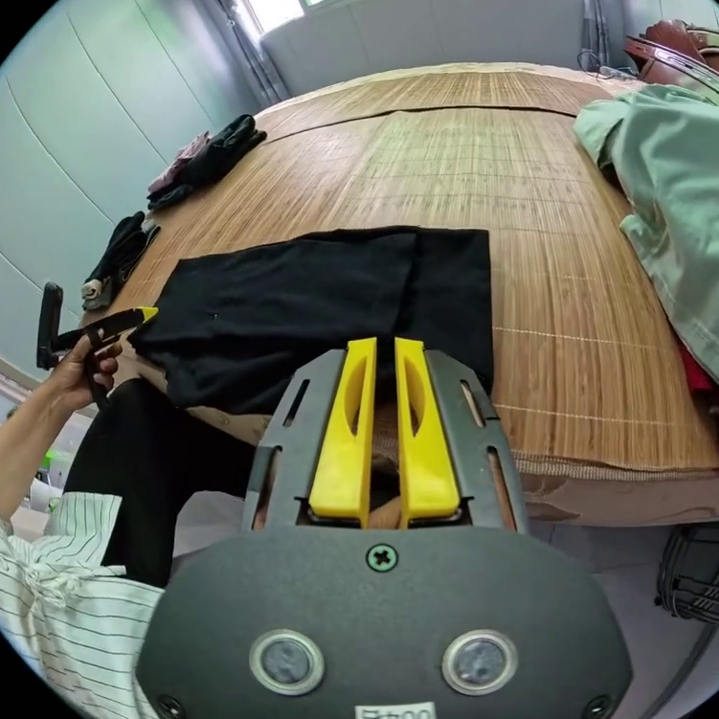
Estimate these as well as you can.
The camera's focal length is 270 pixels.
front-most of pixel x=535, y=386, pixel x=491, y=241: pixel x=535, y=386
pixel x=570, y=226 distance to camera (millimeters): 309
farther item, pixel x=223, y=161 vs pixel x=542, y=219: pixel x=223, y=161
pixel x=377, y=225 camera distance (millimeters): 435
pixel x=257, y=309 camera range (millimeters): 397
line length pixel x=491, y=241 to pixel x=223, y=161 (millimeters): 1171
